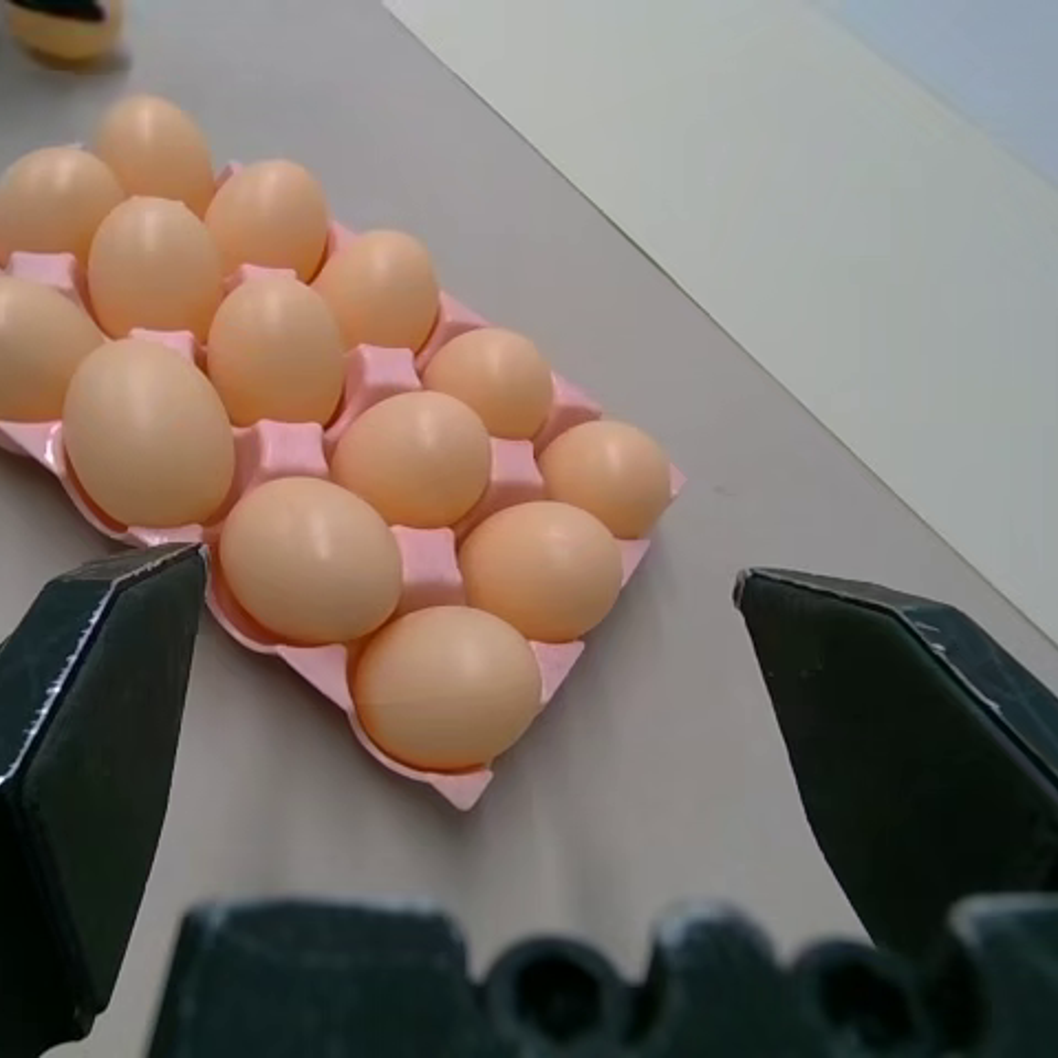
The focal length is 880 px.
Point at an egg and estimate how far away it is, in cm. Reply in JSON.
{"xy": [150, 457], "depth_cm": 20.2}
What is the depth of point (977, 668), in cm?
6.7
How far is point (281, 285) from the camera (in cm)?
24.2
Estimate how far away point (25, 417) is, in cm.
21.7
